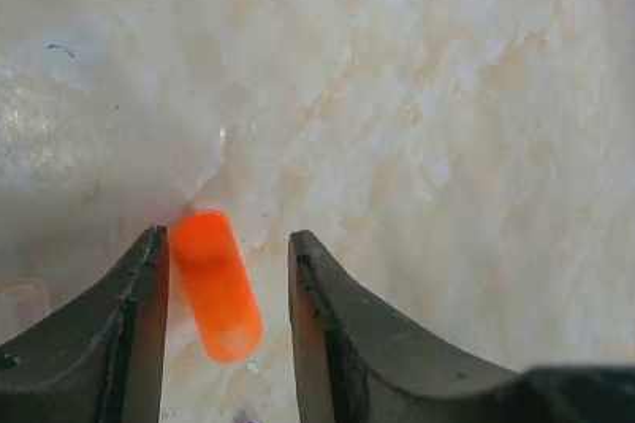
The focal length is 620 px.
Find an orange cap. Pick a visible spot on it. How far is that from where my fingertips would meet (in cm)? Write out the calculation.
Where the fingertips would meet: at (232, 247), depth ≈ 14.9 cm
Orange cap: at (205, 249), depth ≈ 15.5 cm
Forward = object depth − fingertip depth = 15.5 − 14.9 = 0.6 cm
Right of the fingertips ≈ -0.7 cm
Down from the fingertips ≈ 0.1 cm
Distance = √(forward² + right² + down²) = √(0.6² + (-0.7)² + 0.1²) = 0.9 cm
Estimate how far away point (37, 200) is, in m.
0.143
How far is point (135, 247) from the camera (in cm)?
12.9
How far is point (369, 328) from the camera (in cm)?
8.8
